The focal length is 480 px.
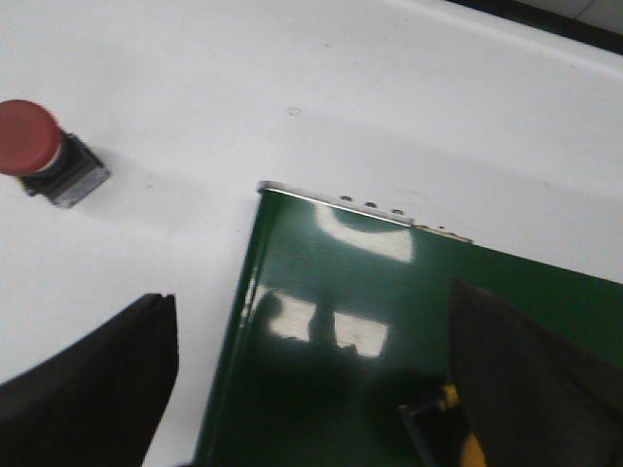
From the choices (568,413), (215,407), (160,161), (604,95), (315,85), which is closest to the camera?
(568,413)

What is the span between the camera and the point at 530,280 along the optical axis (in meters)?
0.249

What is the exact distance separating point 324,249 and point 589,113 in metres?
0.247

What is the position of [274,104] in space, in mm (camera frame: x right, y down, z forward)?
(-26, -74, 329)

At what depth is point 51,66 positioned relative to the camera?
31.7 cm

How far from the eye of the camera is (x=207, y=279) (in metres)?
0.299

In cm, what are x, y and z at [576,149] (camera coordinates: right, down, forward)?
(19.1, -4.5, 34.8)

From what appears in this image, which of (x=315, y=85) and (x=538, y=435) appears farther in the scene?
(x=315, y=85)

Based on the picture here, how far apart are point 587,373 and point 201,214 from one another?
0.854 feet

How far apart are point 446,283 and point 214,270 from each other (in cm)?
14.2

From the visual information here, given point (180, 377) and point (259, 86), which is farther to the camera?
point (259, 86)

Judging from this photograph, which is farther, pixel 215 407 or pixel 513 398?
pixel 215 407

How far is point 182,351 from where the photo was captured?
0.945 feet

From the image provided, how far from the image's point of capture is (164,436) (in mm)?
277

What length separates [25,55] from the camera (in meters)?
0.316

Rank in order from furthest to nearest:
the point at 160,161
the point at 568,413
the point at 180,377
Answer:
the point at 160,161
the point at 180,377
the point at 568,413

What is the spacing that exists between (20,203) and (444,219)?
0.889 feet

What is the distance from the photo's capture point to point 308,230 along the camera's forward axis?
0.243 m

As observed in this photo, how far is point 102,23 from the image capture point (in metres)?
0.327

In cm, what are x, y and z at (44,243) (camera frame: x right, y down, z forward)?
(-16.4, 1.9, 29.4)

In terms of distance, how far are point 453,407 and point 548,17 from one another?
0.992 ft

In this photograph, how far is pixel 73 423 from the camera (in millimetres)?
72

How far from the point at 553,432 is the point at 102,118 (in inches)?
12.24
